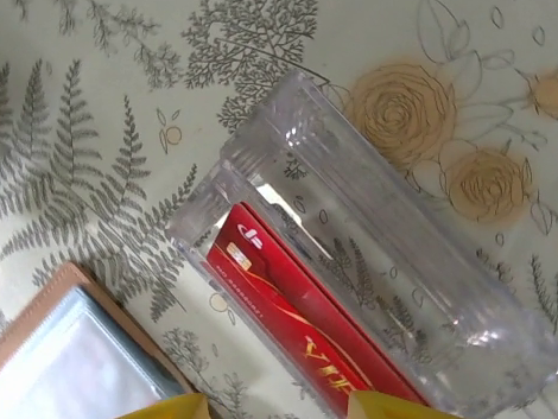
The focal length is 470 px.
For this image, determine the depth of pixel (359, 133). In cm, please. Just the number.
18.0
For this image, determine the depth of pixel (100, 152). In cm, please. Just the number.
20.6
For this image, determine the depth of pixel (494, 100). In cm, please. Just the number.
16.9
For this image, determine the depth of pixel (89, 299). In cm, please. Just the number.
20.0
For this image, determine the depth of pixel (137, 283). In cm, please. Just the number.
20.6
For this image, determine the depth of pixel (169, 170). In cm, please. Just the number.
19.9
